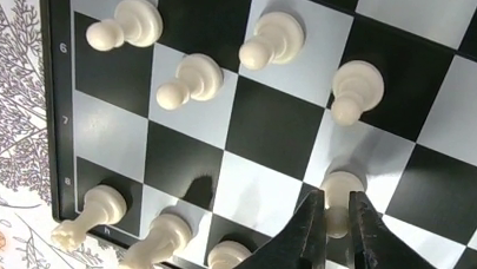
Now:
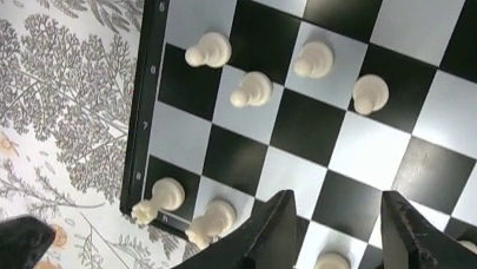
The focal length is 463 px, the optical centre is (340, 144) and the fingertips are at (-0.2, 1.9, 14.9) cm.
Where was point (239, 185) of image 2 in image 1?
[191, 198]
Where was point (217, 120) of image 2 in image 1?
[154, 117]
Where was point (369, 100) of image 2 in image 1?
[356, 97]
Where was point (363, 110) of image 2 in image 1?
[347, 111]
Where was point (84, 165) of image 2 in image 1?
[9, 160]
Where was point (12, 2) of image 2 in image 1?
out of view
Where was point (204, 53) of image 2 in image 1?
[116, 32]
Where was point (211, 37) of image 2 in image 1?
[130, 5]
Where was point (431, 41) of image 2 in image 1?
[448, 12]
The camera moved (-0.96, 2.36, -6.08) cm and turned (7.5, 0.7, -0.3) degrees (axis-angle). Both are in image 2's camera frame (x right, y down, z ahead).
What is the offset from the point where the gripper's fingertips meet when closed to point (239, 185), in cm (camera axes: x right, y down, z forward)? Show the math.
Match in image 1: (191, 198)
Lens distortion: small
With the camera's turn undone = (191, 198) rotated by (-7.5, -0.7, 0.3) degrees = (181, 260)
Parallax in y = 260 − 185 = 75 px
Pixels from centre = 260 − 144 = 116 px
Depth = (focal length × move down − pixels from centre × move ahead) / parallax = (463 × 2.36 − 116 × (-6.08)) / 75 = (1092.68 − (-705.28)) / 75 = 1797.96 / 75 = 24.0 cm
Right of the camera = (x − centre x) × depth / focal length = (239 − 340) × 24.0 / 463 = -5.2 cm
Down from the camera = (y − centre y) × depth / focal length = (185 − 144) × 24.0 / 463 = 2.1 cm
From the fingertips = (right, down, depth) − fingertips = (-5.2, 2.1, 24.0) − (-0.2, 1.9, 14.9) = (-5.0, 0.2, 9.1) cm
Between the fingers? no
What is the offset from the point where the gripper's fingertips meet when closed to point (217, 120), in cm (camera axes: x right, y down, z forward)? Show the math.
Match in image 1: (154, 117)
Lens distortion: small
With the camera's turn undone = (154, 117) rotated by (-7.5, -0.7, 0.3) degrees = (147, 177)
Parallax in x = 147 − 217 = -70 px
Pixels from centre = 147 − 340 = -193 px
Depth = (focal length × move right − pixels from centre × move ahead) / parallax = (463 × (-0.96) − (-193) × (-6.08)) / (-70) = (-444.48 − 1173.44) / (-70) = -1617.92 / (-70) = 23.1 cm
Right of the camera = (x − centre x) × depth / focal length = (217 − 340) × 23.1 / 463 = -6.1 cm
Down from the camera = (y − centre y) × depth / focal length = (120 − 144) × 23.1 / 463 = -1.2 cm
From the fingertips = (right, down, depth) − fingertips = (-6.1, -1.2, 23.1) − (-0.2, 1.9, 14.9) = (-5.9, -3.1, 8.2) cm
Between the fingers? no
